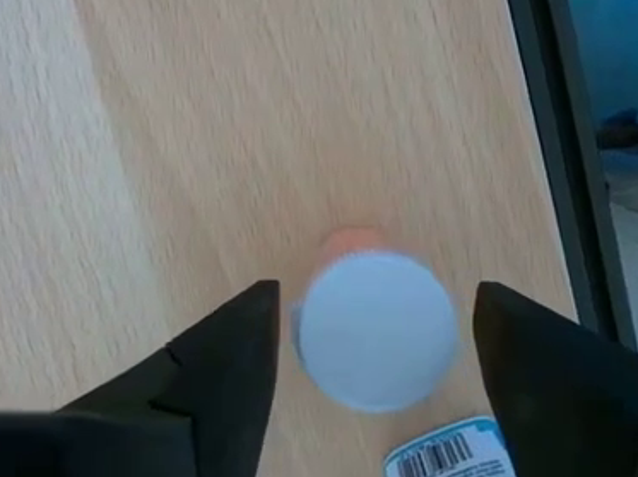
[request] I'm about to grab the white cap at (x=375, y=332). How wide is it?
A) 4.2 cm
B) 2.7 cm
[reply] B
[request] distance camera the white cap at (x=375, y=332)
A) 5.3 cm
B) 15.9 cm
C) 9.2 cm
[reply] C
